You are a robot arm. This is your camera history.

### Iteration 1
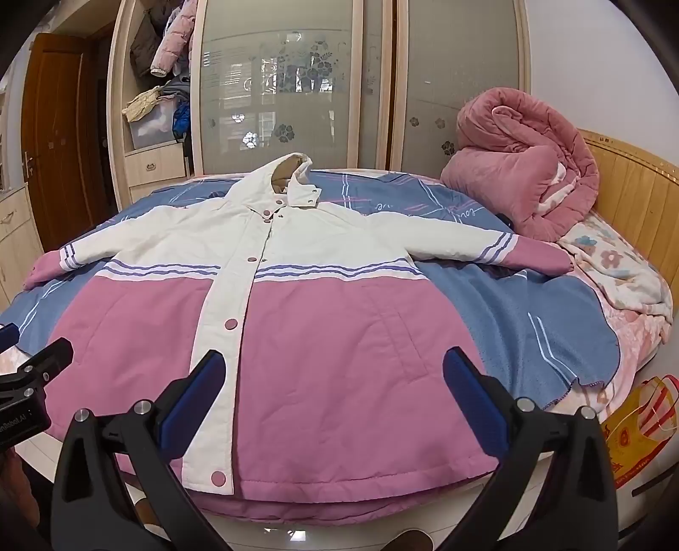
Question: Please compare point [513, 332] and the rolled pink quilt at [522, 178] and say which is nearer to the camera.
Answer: point [513, 332]

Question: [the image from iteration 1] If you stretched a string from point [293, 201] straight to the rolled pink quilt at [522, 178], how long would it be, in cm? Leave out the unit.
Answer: 68.2

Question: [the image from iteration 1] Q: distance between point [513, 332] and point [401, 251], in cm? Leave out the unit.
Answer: 21.4


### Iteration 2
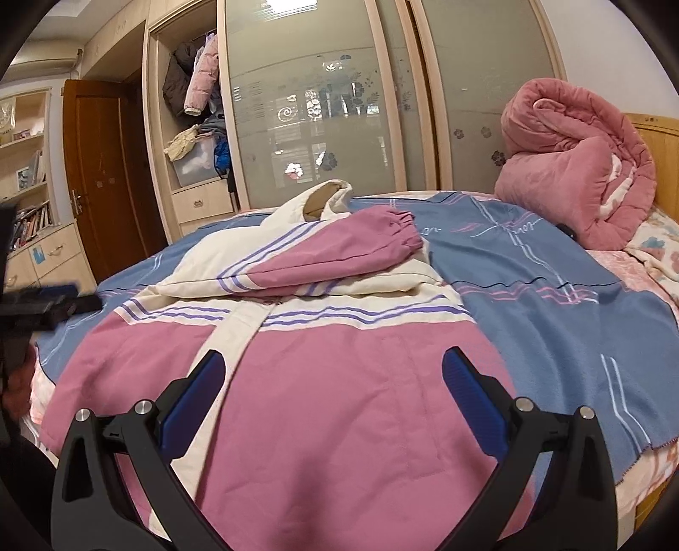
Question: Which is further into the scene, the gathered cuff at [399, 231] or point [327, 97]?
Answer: point [327, 97]

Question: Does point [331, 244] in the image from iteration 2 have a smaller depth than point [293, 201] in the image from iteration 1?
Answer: yes

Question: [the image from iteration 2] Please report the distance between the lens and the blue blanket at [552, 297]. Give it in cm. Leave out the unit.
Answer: 26.3

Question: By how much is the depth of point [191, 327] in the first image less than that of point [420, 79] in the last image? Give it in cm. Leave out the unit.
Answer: 64.3

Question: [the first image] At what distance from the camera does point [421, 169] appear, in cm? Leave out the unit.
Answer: 122.5

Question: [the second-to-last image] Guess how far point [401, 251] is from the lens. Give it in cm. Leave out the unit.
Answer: 40.6

